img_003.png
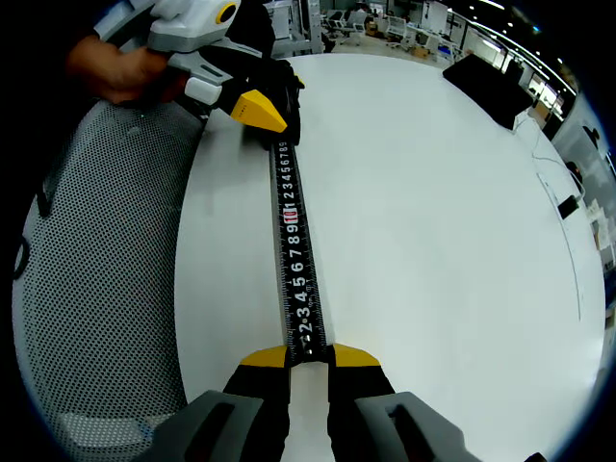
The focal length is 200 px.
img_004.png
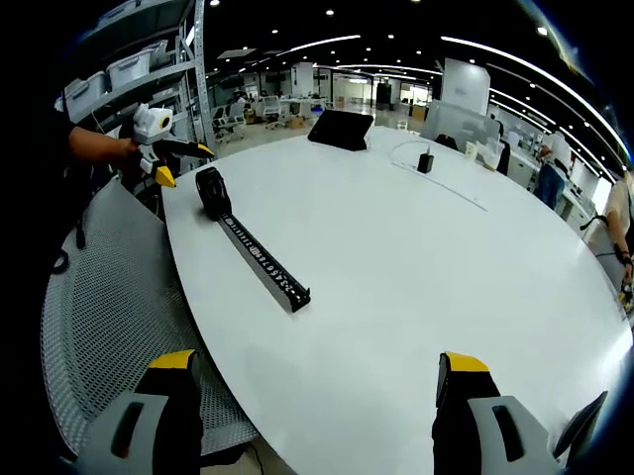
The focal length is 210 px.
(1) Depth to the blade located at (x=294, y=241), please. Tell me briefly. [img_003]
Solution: The distance from the camera to the blade located at (x=294, y=241) is 133 mm.
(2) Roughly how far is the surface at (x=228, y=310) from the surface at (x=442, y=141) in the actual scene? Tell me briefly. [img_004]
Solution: Going straight from the surface at (x=228, y=310) to the surface at (x=442, y=141) covers 1127 mm.
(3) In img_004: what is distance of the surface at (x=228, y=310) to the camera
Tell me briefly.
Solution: The camera is separated from the surface at (x=228, y=310) by 214 mm.
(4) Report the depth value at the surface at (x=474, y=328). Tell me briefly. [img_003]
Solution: The surface at (x=474, y=328) appears at a camera distance of 117 mm.
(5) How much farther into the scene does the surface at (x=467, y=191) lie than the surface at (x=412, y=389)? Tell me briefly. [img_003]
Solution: The extra depth of the surface at (x=467, y=191) over the surface at (x=412, y=389) is 54 mm.
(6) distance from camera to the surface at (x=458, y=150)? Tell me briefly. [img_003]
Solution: The surface at (x=458, y=150) lies at roughly 183 mm from the camera.
